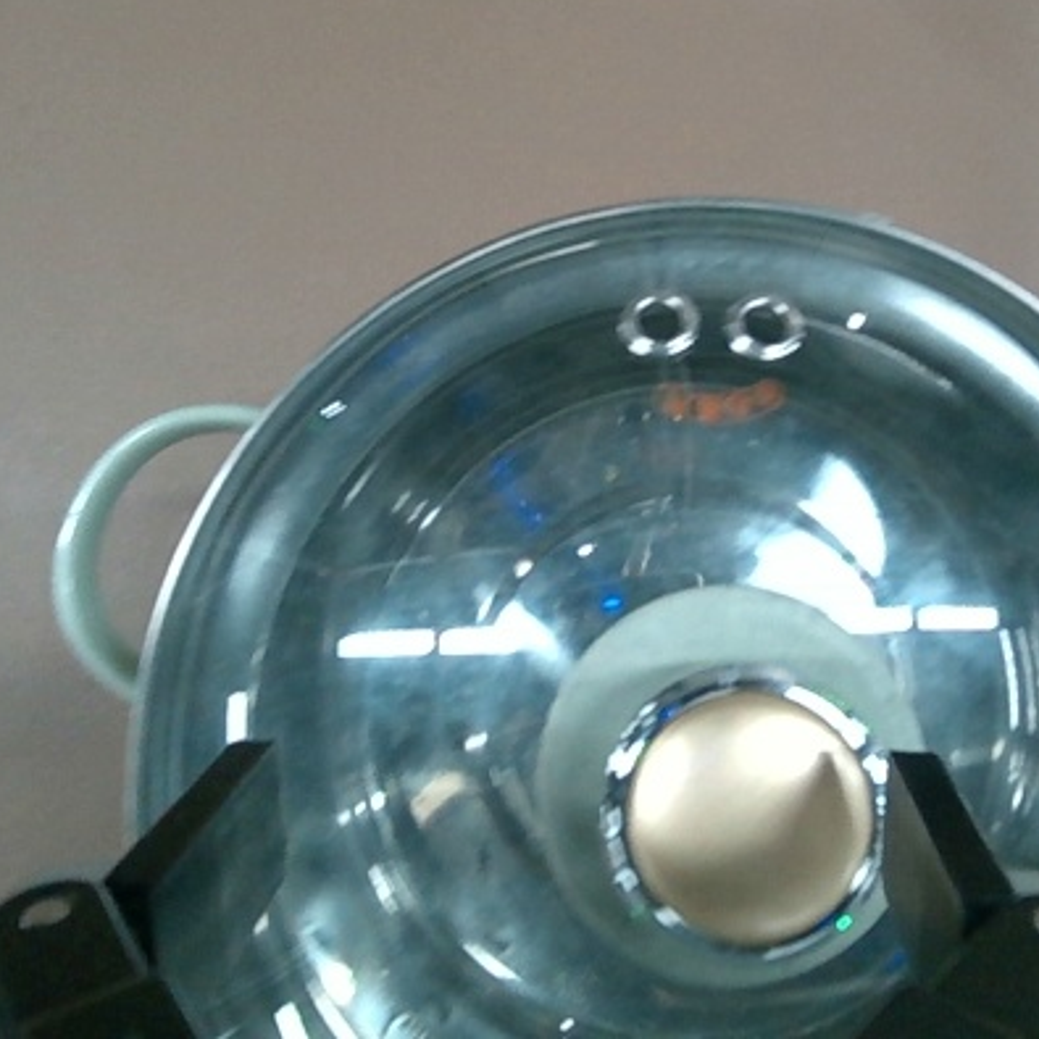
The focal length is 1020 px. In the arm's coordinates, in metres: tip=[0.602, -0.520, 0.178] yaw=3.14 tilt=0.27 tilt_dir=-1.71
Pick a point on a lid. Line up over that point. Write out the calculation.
Lid: pixel (669, 461)
Going straight down, the gripper lands at: (588, 791)
Gap right in the picture ≈ 0.017 m
Gap up in the picture ≈ 0.062 m
Picture right, in the arm's axes = (cos(yaw), sin(yaw)) = (cos(3.14), sin(3.14)) = (-1.000, 0.002)
Picture up, in the arm's axes = (-sin(yaw), cos(yaw)) = (-0.002, -1.000)
Move = gap right × picture right + gap up × picture up = 0.017 × (-1.000, 0.002) + 0.062 × (-0.002, -1.000) = (-0.017, -0.062) m
New position = tip + move = (0.602, -0.520) + (-0.017, -0.062) = (0.585, -0.582) m
Length of the move = √((-0.017)² + (-0.062)²) = 0.064 m
Lined up already (within 0.02 m)? 0.064 ≥ 0.02, so no
